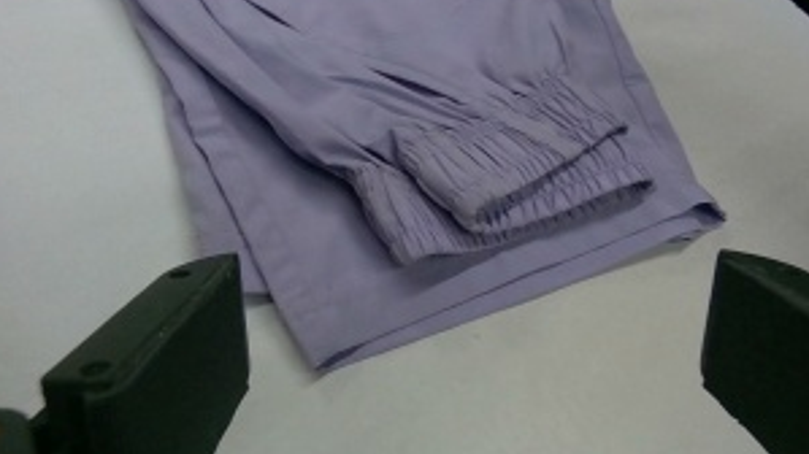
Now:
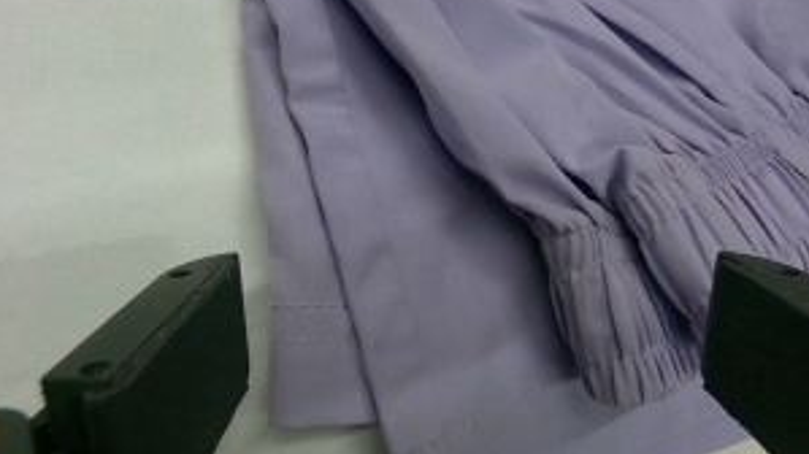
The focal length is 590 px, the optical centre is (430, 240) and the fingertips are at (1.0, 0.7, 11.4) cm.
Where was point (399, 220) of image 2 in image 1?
[267, 188]
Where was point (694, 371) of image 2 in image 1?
[463, 241]
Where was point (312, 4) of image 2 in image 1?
[201, 89]
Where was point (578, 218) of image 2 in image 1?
[367, 165]
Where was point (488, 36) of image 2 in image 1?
[306, 89]
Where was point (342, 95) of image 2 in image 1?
[225, 132]
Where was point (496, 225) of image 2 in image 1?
[329, 188]
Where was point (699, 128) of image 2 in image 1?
[450, 118]
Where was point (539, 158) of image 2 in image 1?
[340, 139]
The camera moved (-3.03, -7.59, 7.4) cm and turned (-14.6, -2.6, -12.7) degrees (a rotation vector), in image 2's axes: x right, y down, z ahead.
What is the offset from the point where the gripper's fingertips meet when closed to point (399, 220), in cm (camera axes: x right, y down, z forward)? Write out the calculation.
Same point in image 1: (267, 188)
Lens distortion: small
Without the rotation = (267, 188) rotated by (14.6, 2.6, 12.7) degrees = (319, -2)
Shift in y = -2 - 220 = -222 px
Pixels from centre = -2 - 240 = -242 px
Depth = (focal length · move down - pixels from centre · move ahead) / shift = (590 · (-7.59) - (-242) · 7.4) / (-222) = (-4478.1 - (-1790.8)) / (-222) = -2687.3 / (-222) = 12.1 cm
Right of the camera = (x - centre x) · depth / focal length = (399 - 430) · 12.1 / 590 = -0.6 cm
Down from the camera = (y - centre y) · depth / focal length = (220 - 240) · 12.1 / 590 = -0.4 cm
From the fingertips = (right, down, depth) - fingertips = (-0.6, -0.4, 12.1) - (1.0, 0.7, 11.4) = (-1.6, -1.1, 0.7) cm
Is that point where the fingertips would close? maybe
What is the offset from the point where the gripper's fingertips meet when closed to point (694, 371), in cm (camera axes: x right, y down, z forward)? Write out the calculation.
Same point in image 1: (463, 241)
Lens distortion: small
Without the rotation = (463, 241) rotated by (14.6, 2.6, 12.7) degrees = (507, 99)
Shift in y = 99 - 371 = -272 px
Pixels from centre = 99 - 240 = -141 px
Depth = (focal length · move down - pixels from centre · move ahead) / shift = (590 · (-7.59) - (-141) · 7.4) / (-272) = (-4478.1 - (-1043.4)) / (-272) = -3434.7 / (-272) = 12.6 cm
Right of the camera = (x - centre x) · depth / focal length = (694 - 430) · 12.6 / 590 = 5.6 cm
Down from the camera = (y - centre y) · depth / focal length = (371 - 240) · 12.6 / 590 = 2.8 cm
From the fingertips = (right, down, depth) - fingertips = (5.6, 2.8, 12.6) - (1.0, 0.7, 11.4) = (4.6, 2.1, 1.2) cm
Is that point where the fingertips would close? no
